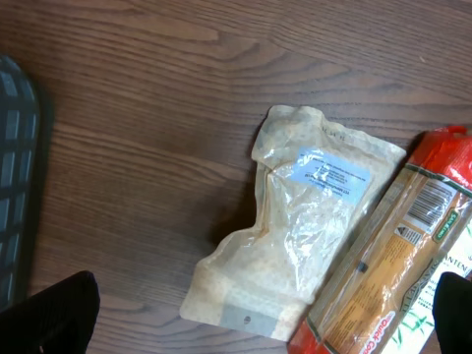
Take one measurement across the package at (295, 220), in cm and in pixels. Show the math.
True span ~ 21.8 cm
Endpoints: (244, 330), (340, 125)
Span in pixels = sqrt((340 - 244)**2 + (330 - 125)**2) = 226 px
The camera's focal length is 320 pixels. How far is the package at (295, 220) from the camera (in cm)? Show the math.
Depth = focal length * true span / span in pixels = 320 * 21.8 / 226 = 30.9 cm
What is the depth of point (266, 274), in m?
0.29
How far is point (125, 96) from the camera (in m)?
0.31
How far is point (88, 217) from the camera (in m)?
0.32
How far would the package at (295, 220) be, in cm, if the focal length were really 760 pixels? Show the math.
Depth = focal length * true span / span in pixels = 760 * 21.8 / 226 = 73.3 cm
